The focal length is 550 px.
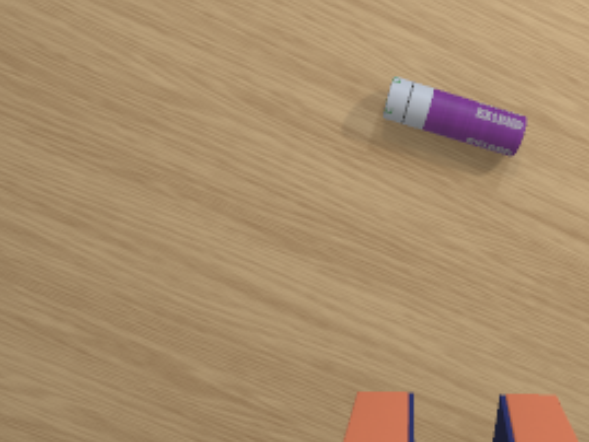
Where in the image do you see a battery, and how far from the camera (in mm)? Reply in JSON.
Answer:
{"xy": [454, 117], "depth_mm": 268}

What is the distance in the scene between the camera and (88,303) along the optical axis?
0.312 m

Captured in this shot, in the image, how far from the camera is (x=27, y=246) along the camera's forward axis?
316mm

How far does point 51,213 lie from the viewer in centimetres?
31.5

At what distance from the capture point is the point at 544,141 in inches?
11.06

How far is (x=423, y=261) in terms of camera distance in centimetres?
28.8

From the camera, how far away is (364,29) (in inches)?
11.63

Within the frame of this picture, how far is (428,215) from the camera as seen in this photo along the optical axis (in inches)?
11.35

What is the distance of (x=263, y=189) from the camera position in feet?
0.986
